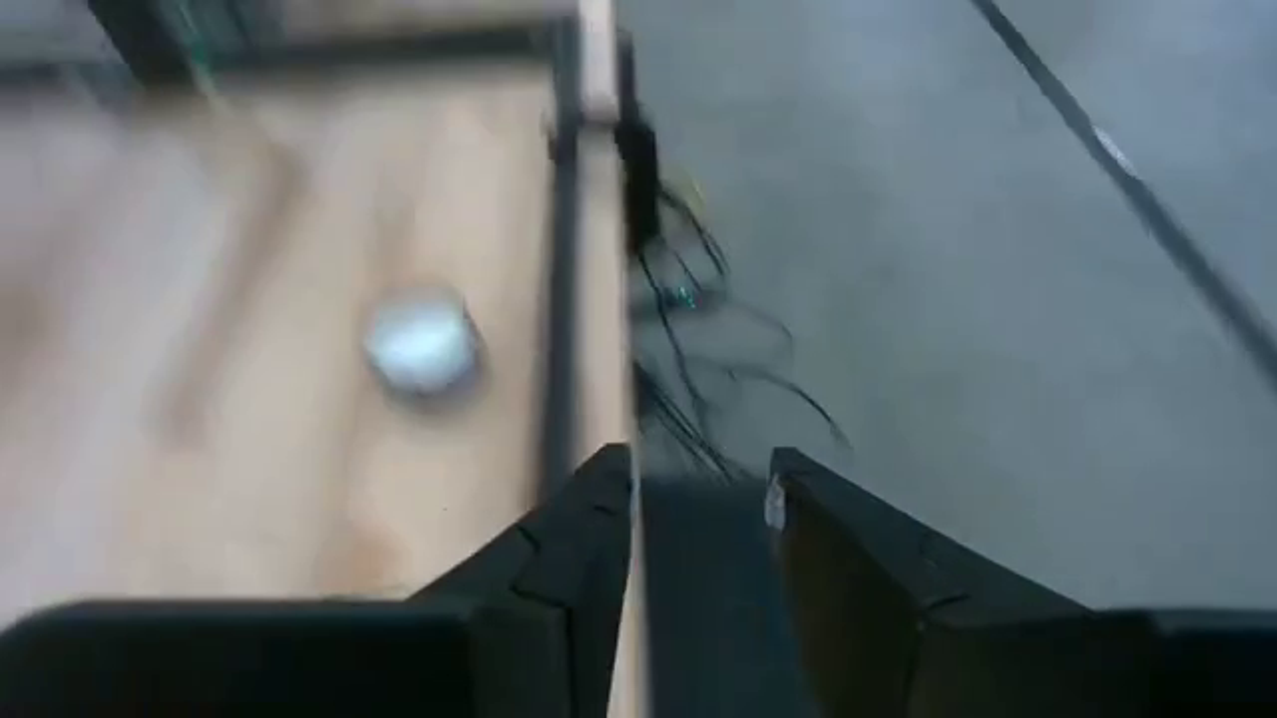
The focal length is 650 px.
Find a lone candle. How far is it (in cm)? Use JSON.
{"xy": [422, 342], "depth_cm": 34.8}
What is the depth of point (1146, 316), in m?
1.54
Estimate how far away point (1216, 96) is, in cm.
209.6
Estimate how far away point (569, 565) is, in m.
0.07
